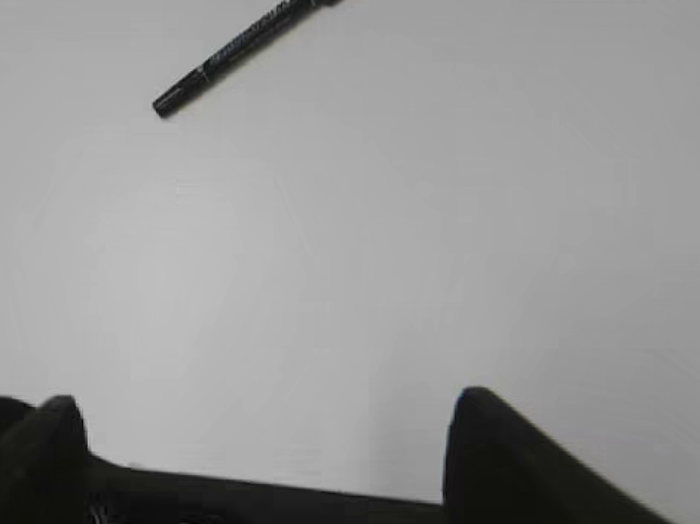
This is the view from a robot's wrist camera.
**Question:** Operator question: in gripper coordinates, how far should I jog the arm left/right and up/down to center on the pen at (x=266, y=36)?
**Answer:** 0.4 centimetres to the right, then 4.3 centimetres up

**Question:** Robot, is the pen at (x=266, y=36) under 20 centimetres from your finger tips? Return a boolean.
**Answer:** false

